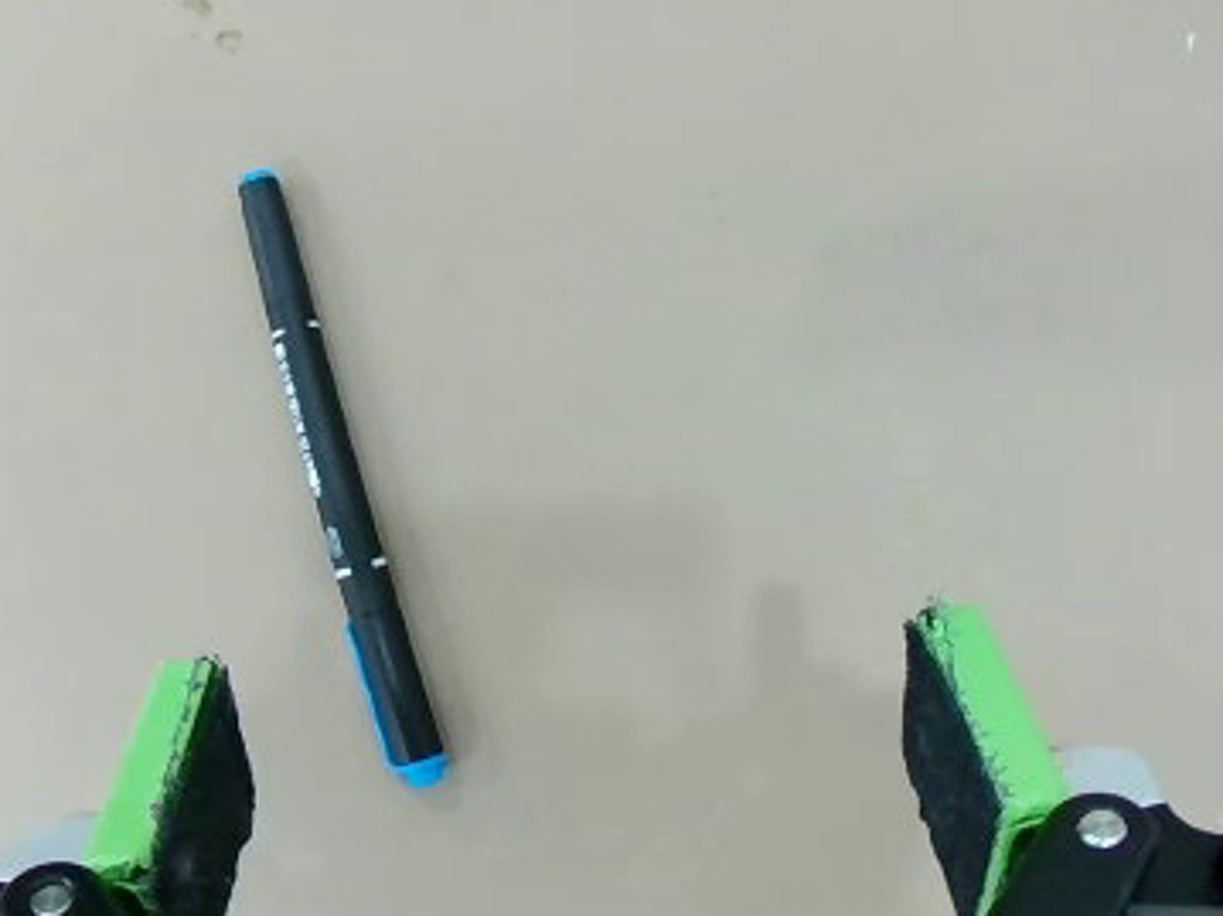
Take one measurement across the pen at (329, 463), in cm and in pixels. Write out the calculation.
Physical size ≈ 13.1 cm
Edges: (246, 174), (423, 785)
Size in pixels = √((423 − 246)² + (785 − 174)²) = 636 px
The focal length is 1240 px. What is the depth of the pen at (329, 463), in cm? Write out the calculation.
Distance = focal length × physical size / size in pixels = 1240 × 13.1 / 636 = 25.5 cm
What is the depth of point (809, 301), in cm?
24.1
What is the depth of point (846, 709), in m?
0.231
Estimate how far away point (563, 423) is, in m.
0.246
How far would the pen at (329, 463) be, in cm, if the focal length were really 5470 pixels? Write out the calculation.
Distance = focal length × physical size / size in pixels = 5470 × 13.1 / 636 = 112.7 cm
